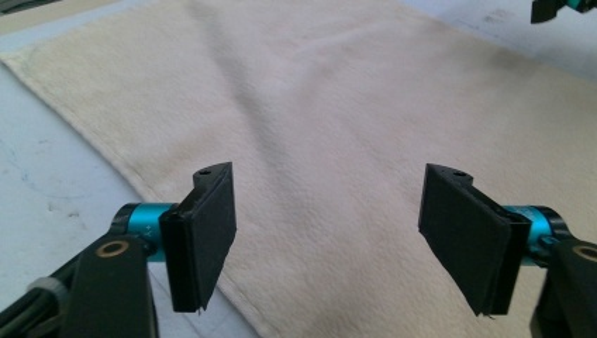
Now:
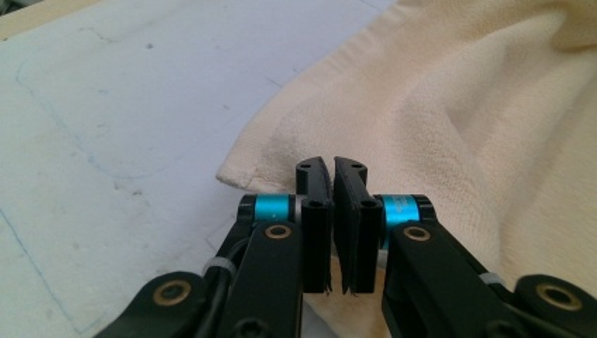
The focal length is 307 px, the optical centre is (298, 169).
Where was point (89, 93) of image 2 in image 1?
[34, 108]
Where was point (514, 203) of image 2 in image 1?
hidden
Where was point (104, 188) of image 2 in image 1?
[36, 208]
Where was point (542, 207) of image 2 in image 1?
hidden
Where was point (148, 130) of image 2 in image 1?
[95, 147]
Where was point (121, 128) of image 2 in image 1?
[65, 145]
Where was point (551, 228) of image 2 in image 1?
hidden
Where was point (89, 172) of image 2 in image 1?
[20, 191]
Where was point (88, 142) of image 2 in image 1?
[24, 159]
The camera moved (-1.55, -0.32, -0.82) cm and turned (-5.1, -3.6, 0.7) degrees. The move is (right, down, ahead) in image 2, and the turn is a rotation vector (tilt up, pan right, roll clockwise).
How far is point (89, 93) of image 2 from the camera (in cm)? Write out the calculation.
Same point in image 1: (34, 108)
Lens distortion: small
With the camera's turn undone = (34, 108) rotated by (5.1, 3.6, -0.7) degrees = (60, 86)
Parallax in x = 60 − 89 = -29 px
Pixels from centre = 60 − 298 = -238 px
Depth = (focal length × move right − pixels from centre × move ahead) ÷ parallax = (307 × (-1.55) − (-238) × (-0.82)) ÷ (-29) = (-475.85 − 195.16) ÷ (-29) = -671.01 ÷ (-29) = 23.1 cm
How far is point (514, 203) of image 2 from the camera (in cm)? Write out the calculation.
Same point in image 1: hidden, so can't triangulate
Estimated depth ≈ 18.7 cm
